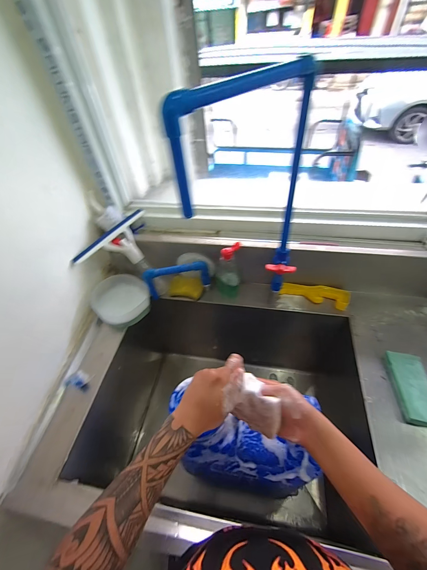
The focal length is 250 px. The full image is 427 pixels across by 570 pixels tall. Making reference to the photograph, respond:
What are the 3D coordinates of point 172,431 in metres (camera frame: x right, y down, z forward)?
(-0.059, 0.211, 0.366)

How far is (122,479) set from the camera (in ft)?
1.095

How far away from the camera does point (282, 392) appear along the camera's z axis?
0.383 metres

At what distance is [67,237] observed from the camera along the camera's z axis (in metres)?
0.636

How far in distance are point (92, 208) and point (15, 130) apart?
23.6 cm

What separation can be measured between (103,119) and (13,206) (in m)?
0.309

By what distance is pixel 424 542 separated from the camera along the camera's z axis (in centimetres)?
27.8

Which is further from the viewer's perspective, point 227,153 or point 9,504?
point 227,153

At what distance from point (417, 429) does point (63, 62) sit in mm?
1018

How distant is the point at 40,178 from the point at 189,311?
0.708 metres

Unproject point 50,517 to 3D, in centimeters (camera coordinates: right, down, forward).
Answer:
(-28.8, 41.0, 45.0)

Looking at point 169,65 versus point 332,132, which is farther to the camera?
point 332,132

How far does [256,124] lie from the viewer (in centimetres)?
220.4

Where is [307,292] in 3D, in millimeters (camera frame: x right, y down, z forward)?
(268, 23, 722)

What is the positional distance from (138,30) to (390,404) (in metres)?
1.144

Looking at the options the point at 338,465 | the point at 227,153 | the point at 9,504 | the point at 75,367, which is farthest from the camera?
the point at 227,153

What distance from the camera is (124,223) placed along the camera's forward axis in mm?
725

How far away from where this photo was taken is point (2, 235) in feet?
1.583

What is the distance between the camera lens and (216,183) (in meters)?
1.032

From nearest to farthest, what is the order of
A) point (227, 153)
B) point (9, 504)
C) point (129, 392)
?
1. point (9, 504)
2. point (129, 392)
3. point (227, 153)

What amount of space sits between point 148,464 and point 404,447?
1.595 ft

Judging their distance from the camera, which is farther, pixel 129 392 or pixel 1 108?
pixel 129 392

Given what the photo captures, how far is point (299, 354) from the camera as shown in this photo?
3.208 ft
